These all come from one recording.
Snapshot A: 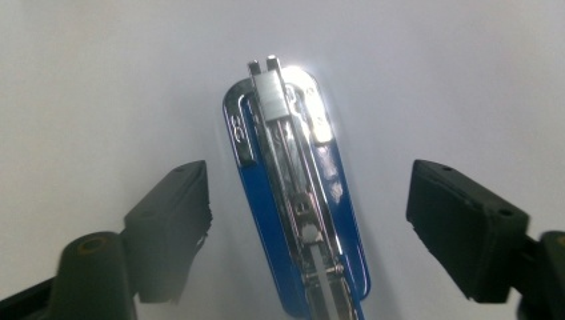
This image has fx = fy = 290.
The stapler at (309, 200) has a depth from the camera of 13.6 centimeters.
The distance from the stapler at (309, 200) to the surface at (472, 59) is 13.6 centimeters.
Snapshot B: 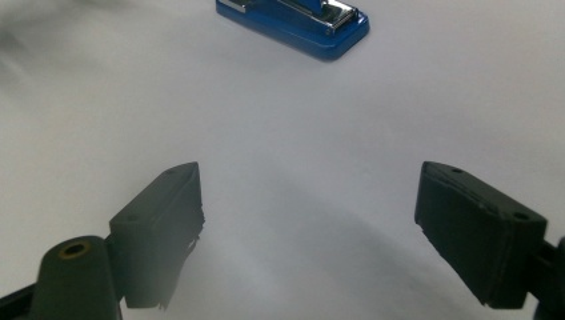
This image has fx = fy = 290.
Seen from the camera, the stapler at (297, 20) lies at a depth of 20.3 centimeters.
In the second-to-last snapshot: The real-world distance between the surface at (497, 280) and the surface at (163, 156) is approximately 16.3 centimeters.
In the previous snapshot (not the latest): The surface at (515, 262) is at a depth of 6.6 centimeters.
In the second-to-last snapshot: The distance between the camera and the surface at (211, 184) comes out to 16.9 centimeters.
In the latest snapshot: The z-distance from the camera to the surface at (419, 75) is 17.9 centimeters.
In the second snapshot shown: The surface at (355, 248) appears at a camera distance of 12.9 centimeters.
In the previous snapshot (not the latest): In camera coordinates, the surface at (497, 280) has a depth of 6.8 centimeters.
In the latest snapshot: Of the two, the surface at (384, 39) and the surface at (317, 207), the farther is the surface at (384, 39).
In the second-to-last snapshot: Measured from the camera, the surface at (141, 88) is 17.9 centimeters away.
